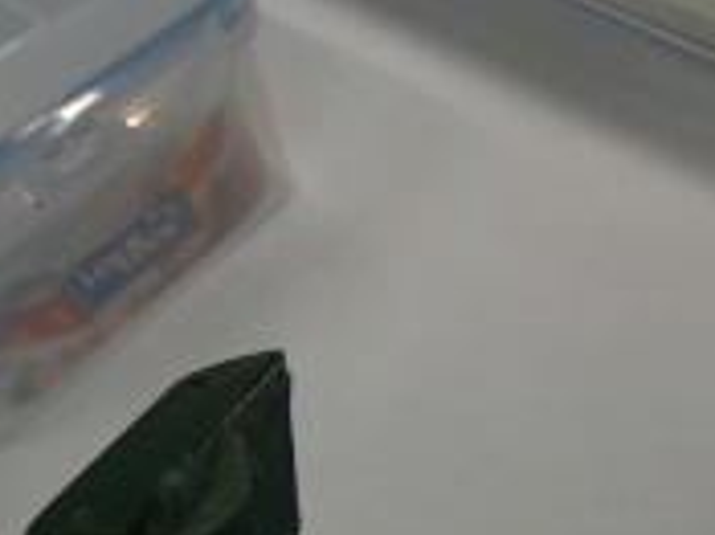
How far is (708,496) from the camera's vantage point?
0.18m

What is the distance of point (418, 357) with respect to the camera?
223 millimetres

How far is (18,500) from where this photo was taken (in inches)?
8.61

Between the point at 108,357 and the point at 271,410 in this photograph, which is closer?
the point at 271,410

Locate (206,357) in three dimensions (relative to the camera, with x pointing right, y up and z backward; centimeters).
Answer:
(-3.7, -2.3, -23.5)

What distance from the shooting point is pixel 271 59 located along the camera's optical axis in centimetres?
30.5

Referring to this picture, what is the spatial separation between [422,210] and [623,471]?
0.314 feet

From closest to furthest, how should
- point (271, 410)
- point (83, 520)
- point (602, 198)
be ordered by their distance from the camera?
point (83, 520) < point (271, 410) < point (602, 198)

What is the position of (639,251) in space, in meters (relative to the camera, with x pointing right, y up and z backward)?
(0.075, 0.005, -0.230)

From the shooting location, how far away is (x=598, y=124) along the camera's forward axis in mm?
261

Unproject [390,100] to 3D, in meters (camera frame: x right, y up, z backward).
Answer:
(0.011, 0.051, -0.283)

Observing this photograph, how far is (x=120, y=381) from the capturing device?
0.23 metres

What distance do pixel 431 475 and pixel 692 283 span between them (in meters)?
0.09

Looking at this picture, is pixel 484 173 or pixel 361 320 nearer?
pixel 361 320

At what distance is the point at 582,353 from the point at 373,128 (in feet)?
0.33

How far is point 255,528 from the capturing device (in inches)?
3.37

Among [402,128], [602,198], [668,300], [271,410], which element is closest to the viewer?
[271,410]

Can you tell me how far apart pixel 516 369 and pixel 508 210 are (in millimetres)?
52

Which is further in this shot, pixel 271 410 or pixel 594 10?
pixel 594 10

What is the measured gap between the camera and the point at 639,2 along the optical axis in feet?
0.92

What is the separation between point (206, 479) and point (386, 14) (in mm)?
254

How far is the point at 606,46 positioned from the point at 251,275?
13.4 cm

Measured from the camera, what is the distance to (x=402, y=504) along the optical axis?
19.9 cm
